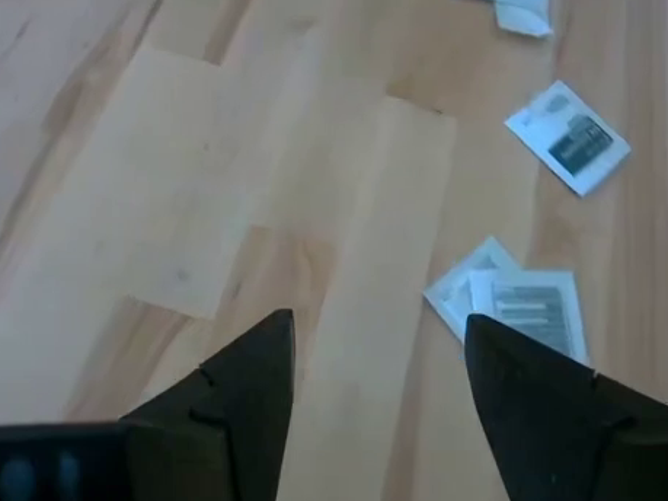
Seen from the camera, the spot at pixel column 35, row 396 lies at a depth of 188 millimetres.
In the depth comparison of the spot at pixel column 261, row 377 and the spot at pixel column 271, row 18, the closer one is the spot at pixel column 261, row 377.
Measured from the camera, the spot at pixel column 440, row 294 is 217 millimetres away.
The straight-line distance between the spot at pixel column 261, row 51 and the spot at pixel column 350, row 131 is 67 millimetres.
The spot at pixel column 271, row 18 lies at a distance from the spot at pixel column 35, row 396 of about 218 millimetres.
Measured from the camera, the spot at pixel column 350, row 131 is 242 millimetres away.
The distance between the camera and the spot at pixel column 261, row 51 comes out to 253 millimetres.
